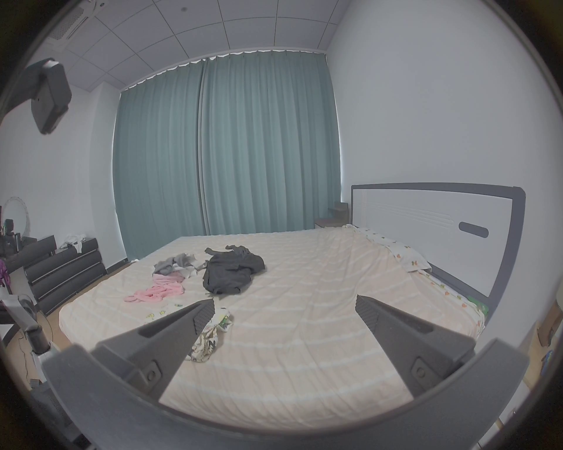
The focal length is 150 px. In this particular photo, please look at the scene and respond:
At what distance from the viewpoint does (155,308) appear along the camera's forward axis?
473mm

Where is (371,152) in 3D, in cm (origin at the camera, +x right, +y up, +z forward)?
(77.6, 62.2, 111.3)

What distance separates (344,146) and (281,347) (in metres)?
1.919

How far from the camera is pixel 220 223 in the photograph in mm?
1823

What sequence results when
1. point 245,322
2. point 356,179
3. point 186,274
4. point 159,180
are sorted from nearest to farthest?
point 245,322
point 186,274
point 356,179
point 159,180

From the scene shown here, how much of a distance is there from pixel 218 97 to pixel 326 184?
5.877ft

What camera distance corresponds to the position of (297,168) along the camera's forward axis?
1.753 m

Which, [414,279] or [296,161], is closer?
[414,279]

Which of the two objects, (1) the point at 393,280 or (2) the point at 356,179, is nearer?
(1) the point at 393,280

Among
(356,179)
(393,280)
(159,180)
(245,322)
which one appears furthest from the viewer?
(159,180)

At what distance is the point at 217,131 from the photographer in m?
1.575

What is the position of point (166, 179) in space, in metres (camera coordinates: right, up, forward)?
(-1.480, 0.593, 1.638)

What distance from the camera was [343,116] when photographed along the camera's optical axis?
4.808ft

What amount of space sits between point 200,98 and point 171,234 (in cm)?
182.9

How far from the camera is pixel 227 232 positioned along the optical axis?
1.857 meters

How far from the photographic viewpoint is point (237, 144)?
1640 mm

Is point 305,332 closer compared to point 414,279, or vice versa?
point 305,332

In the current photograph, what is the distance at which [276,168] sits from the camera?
173.2 centimetres

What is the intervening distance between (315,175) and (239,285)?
160.8cm

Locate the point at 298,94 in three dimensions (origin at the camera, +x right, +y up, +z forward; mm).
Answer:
(215, 1657, 1552)

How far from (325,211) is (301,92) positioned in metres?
1.588

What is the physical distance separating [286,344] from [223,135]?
200.7cm

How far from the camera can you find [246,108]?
155.3 cm
